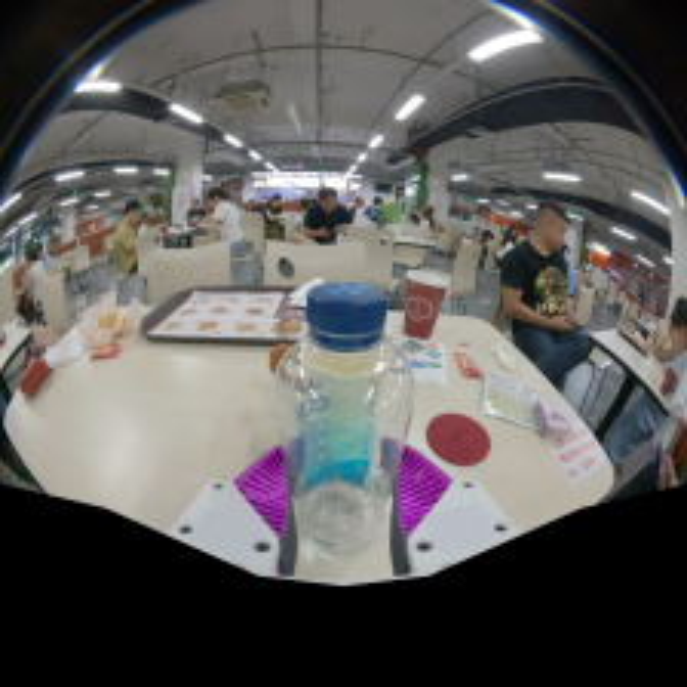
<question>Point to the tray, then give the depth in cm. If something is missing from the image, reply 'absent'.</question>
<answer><228, 314>, 56cm</answer>
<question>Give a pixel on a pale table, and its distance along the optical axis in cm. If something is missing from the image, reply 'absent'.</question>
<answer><154, 415>, 28cm</answer>
